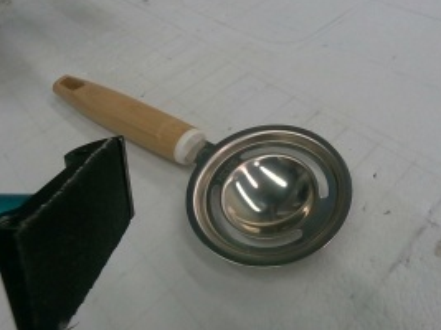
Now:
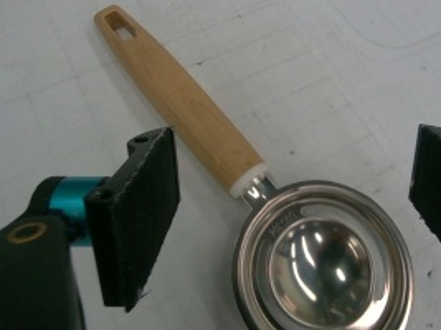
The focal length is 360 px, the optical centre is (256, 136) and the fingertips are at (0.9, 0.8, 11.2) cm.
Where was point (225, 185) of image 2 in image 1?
[171, 155]
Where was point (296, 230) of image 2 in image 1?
[240, 171]
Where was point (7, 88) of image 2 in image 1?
out of view
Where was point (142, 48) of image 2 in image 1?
[90, 89]
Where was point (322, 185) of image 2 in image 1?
[254, 132]
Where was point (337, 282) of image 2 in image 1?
[280, 190]
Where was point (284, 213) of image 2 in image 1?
[227, 162]
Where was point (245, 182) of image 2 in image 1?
[184, 144]
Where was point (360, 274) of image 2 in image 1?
[300, 177]
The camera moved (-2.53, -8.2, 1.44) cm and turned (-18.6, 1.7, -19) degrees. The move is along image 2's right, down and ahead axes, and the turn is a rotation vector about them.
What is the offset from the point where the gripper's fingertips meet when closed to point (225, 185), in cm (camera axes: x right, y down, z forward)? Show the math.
Match in image 1: (171, 155)
Lens distortion: small
With the camera's turn undone = (171, 155) rotated by (18.6, -1.7, 19) degrees = (174, 5)
Disparity in y = 5 - 185 = -180 px
Pixels from centre = 5 - 136 = -131 px
Depth = (focal length · move down - pixels from centre · move ahead) / disparity = (360 · (-8.2) - (-131) · 1.44) / (-180) = (-2952 - (-188.64)) / (-180) = -2763.36 / (-180) = 15.4 cm
Right of the camera = (x - centre x) · depth / focal length = (225 - 256) · 15.4 / 360 = -1.3 cm
Down from the camera = (y - centre y) · depth / focal length = (185 - 136) · 15.4 / 360 = 2.1 cm
From the fingertips = (right, down, depth) - fingertips = (-1.3, 2.1, 15.4) - (0.9, 0.8, 11.2) = (-2.2, 1.3, 4.2) cm
If I closed now, would that point be between the fingertips? no
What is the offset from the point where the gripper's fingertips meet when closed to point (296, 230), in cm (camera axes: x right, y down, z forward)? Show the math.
Match in image 1: (240, 171)
Lens distortion: small
With the camera's turn undone = (240, 171) rotated by (18.6, -1.7, 19) degrees = (238, 45)
Disparity in y = 45 - 230 = -185 px
Pixels from centre = 45 - 136 = -91 px
Depth = (focal length · move down - pixels from centre · move ahead) / disparity = (360 · (-8.2) - (-91) · 1.44) / (-185) = (-2952 - (-131.04)) / (-185) = -2820.96 / (-185) = 15.2 cm
Right of the camera = (x - centre x) · depth / focal length = (296 - 256) · 15.2 / 360 = 1.7 cm
Down from the camera = (y - centre y) · depth / focal length = (230 - 136) · 15.2 / 360 = 4.0 cm
From the fingertips = (right, down, depth) - fingertips = (1.7, 4.0, 15.2) - (0.9, 0.8, 11.2) = (0.8, 3.2, 4.0) cm
If I closed now, would that point be between the fingertips? no
